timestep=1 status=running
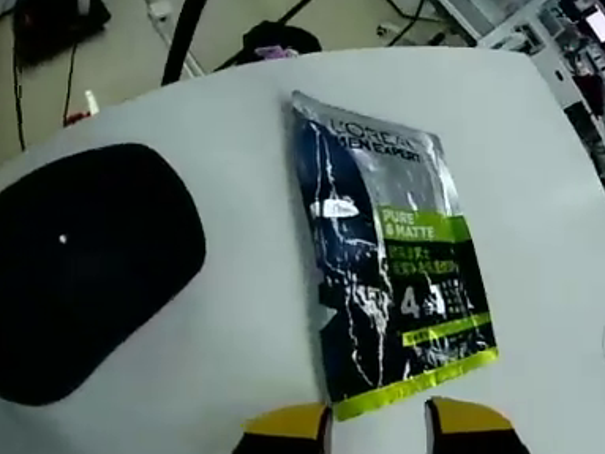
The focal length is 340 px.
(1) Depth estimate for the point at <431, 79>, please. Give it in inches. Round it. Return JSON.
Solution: {"value_in": 11}
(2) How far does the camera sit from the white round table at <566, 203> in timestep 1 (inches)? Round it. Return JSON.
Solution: {"value_in": 15}
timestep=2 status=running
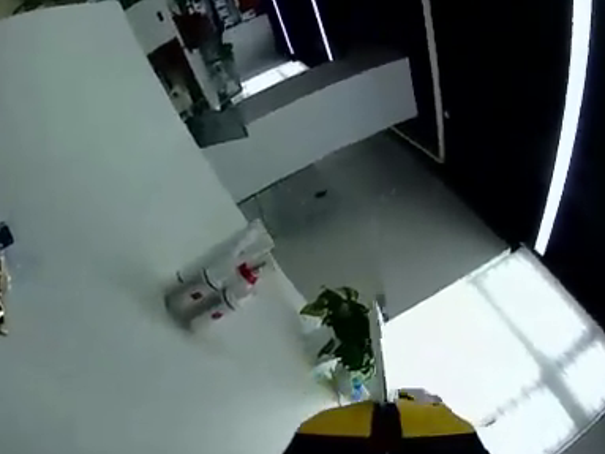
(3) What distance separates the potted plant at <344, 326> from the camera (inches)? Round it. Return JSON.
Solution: {"value_in": 49}
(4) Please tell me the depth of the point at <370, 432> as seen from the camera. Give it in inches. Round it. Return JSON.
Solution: {"value_in": 3}
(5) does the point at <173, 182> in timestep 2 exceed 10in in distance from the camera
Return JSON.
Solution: {"value": true}
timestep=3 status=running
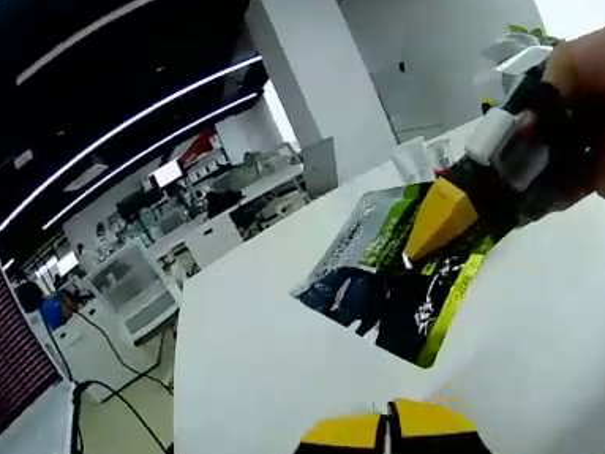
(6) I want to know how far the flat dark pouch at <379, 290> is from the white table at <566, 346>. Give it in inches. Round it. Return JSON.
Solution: {"value_in": 8}
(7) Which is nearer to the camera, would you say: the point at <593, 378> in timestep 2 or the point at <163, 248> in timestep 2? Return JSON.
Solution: {"value": "point at <163, 248> in timestep 2"}
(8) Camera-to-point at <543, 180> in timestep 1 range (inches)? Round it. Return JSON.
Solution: {"value_in": 14}
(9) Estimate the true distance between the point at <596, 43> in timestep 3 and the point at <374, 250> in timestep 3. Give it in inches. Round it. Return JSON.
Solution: {"value_in": 8}
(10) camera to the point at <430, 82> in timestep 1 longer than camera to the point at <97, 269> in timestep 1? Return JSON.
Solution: {"value": true}
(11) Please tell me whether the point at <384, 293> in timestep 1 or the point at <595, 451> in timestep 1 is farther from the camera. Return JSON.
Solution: {"value": "point at <595, 451> in timestep 1"}
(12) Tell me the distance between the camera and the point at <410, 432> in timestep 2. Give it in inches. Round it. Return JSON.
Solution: {"value_in": 3}
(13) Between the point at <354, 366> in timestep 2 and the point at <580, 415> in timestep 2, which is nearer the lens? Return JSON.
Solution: {"value": "point at <354, 366> in timestep 2"}
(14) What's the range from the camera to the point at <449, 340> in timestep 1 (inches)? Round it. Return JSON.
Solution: {"value_in": 6}
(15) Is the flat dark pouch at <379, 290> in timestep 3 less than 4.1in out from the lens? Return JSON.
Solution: {"value": false}
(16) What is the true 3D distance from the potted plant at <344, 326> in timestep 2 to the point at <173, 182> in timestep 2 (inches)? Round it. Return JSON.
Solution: {"value_in": 33}
